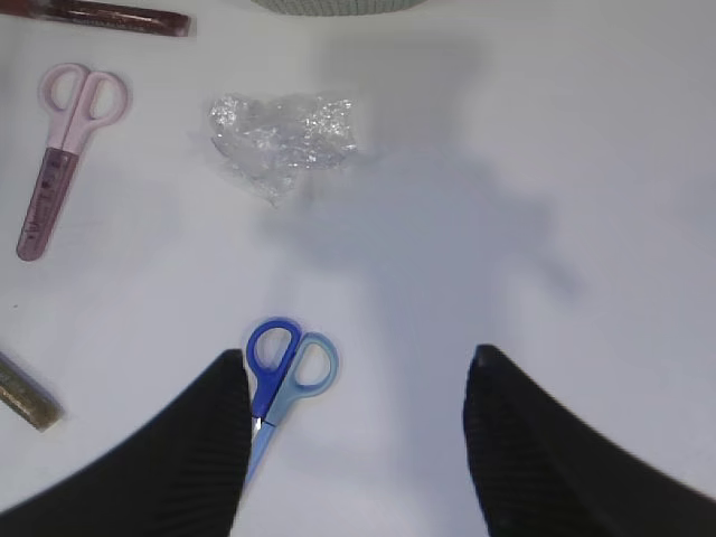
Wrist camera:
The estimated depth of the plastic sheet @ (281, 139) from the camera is 33 cm.
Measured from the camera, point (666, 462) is 30 cm away.
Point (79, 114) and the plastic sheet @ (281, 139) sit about 12 cm from each other.
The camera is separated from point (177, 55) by 34 cm.
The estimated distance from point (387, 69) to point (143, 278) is 19 cm.
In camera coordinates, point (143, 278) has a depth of 33 cm.
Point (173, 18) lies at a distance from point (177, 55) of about 2 cm.
